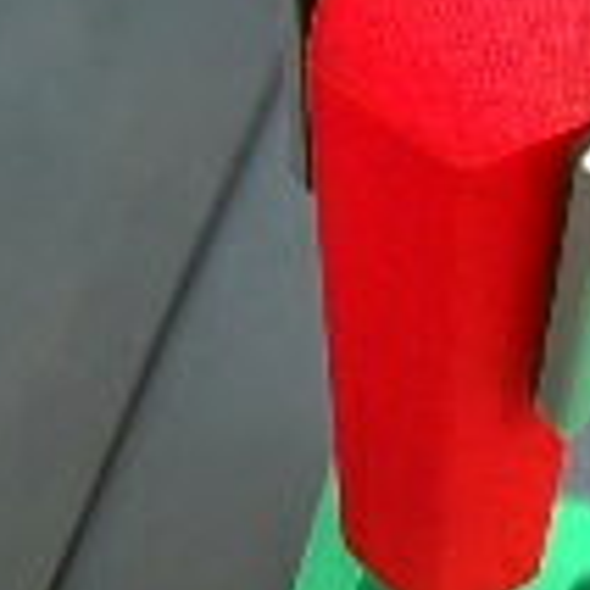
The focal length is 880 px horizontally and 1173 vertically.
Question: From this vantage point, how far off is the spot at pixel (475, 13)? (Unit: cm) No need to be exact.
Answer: I'd estimate 12 cm.

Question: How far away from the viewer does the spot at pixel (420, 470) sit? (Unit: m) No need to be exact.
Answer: Roughly 0.14 m.

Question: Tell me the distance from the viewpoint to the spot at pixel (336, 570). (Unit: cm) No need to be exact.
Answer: Depth: 27 cm.

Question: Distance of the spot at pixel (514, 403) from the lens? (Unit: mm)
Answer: Somewhere near 138 mm.

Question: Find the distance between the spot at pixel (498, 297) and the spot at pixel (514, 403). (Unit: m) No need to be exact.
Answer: Close to 0.02 m.

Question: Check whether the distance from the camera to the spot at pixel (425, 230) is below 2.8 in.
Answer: No

